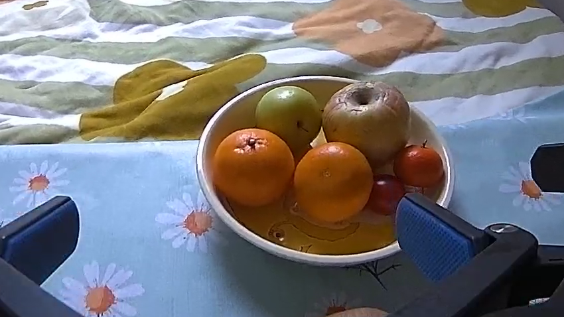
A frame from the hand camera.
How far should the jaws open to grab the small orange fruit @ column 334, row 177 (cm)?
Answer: 5.7 cm.
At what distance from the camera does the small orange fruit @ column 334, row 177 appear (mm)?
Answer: 337 mm.
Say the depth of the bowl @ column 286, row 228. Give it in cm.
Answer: 35.7 cm.
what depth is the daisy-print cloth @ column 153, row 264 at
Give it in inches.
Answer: 13.4 in.
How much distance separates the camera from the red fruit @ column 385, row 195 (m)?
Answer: 0.350 m.
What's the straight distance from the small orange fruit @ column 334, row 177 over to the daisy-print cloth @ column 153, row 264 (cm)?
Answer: 14.4 cm.
